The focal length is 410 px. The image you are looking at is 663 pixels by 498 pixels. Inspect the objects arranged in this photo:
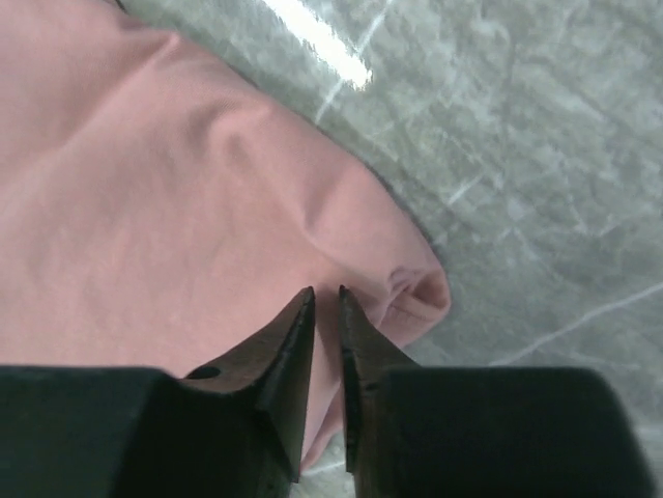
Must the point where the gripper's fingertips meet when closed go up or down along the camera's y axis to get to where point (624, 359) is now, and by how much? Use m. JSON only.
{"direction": "down", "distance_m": 0.029}

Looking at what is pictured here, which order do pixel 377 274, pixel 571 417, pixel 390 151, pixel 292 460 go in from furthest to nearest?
pixel 390 151
pixel 377 274
pixel 292 460
pixel 571 417

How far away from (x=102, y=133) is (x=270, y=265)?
0.08m

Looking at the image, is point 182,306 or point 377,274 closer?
point 377,274

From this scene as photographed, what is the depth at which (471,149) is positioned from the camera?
0.16 metres

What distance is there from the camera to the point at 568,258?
6.45 inches

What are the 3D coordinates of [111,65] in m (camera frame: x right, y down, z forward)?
(-0.082, -0.065, 0.145)

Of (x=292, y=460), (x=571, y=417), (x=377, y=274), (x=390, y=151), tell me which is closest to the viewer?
(x=571, y=417)

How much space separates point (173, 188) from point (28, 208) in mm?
61

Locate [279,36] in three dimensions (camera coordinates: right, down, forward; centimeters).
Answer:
(-2.4, -8.2, 15.8)

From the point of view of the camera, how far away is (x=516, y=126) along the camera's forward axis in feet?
0.50

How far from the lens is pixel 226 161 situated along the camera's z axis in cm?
15.1

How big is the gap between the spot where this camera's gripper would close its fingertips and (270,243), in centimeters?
3.2

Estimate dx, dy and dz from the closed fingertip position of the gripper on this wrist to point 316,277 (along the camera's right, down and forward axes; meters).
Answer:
(-0.004, -0.006, 0.011)

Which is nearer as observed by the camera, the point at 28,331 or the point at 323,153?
the point at 323,153

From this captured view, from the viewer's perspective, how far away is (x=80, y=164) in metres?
0.15

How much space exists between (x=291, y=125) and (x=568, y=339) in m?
0.14

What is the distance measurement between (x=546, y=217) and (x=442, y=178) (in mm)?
44

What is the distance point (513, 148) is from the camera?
15.6cm

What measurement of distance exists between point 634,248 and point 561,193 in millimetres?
36

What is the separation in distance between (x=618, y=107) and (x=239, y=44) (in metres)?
0.14

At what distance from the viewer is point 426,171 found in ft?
0.54

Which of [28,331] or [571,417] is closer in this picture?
[571,417]

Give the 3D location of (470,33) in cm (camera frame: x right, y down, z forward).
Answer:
(4.8, -7.8, 14.7)

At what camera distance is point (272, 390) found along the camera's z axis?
7.0cm

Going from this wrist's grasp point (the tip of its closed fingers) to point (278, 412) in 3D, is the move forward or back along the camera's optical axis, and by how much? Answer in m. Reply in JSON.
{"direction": "back", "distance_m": 0.075}

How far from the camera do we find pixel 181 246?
0.17 meters
